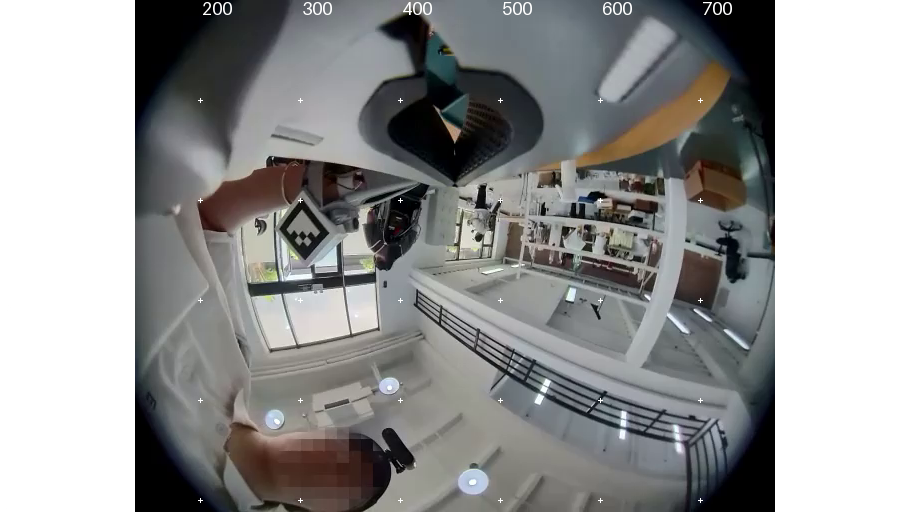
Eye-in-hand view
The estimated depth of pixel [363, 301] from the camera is 4.0m.
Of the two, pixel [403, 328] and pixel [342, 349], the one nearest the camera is pixel [342, 349].
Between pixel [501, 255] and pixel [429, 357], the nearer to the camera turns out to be pixel [429, 357].
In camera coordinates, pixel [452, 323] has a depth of 3.9m.
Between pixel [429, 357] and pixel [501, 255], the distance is 4.7m.
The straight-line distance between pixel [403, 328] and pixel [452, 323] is 2.1m.
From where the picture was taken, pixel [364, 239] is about 3.8m away.
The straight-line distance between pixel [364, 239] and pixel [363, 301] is 1.8m.
